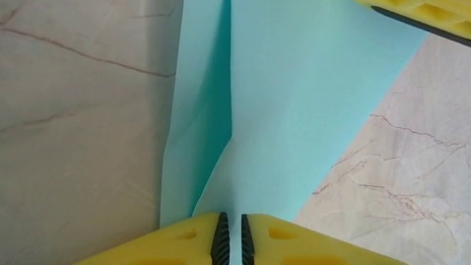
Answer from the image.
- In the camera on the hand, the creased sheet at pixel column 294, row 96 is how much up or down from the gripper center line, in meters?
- 0.027m up
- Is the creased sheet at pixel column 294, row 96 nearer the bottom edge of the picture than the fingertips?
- no
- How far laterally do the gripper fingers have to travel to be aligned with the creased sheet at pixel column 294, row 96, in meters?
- 0.016m right
